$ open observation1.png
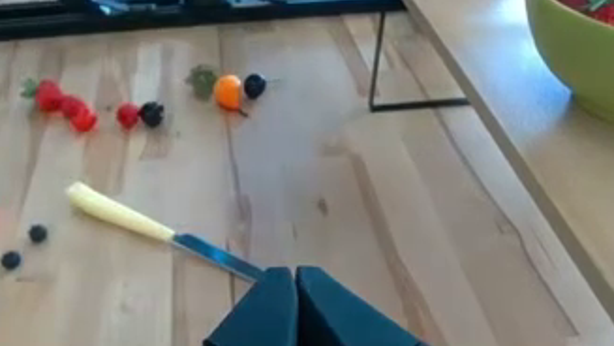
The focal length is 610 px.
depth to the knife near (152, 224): 19.0 in.
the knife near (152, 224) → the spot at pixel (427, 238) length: 8.6 in.
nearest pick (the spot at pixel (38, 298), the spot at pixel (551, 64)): The spot at pixel (551, 64).
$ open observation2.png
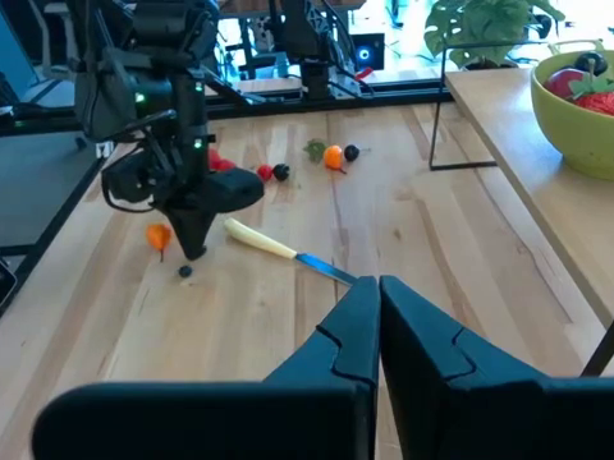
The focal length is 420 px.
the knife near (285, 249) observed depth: 19.5 in.
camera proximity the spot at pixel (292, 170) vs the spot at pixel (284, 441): The spot at pixel (284, 441).
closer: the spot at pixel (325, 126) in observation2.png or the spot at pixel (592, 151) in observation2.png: The spot at pixel (592, 151) in observation2.png.
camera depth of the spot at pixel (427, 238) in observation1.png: 19.4 in.
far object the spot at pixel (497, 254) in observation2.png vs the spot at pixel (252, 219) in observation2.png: The spot at pixel (252, 219) in observation2.png.
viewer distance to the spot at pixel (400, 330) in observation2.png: 3.2 in.
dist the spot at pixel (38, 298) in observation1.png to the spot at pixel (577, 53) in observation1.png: 15.0 in.
